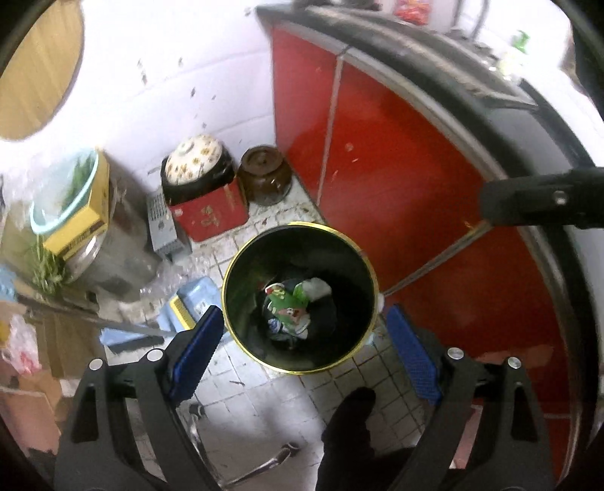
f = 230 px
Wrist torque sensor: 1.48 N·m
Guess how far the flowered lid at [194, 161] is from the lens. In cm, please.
64.9
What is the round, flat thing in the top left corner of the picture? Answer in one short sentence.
It is a round, light brown board that looks like wood.
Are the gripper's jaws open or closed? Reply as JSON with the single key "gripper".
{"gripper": "open"}
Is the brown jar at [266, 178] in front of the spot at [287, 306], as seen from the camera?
No.
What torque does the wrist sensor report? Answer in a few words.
1.48 N·m
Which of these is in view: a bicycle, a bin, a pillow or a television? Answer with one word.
Bin
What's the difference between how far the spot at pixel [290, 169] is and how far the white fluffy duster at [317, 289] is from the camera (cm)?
37.9
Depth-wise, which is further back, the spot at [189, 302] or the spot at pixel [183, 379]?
spot at [189, 302]
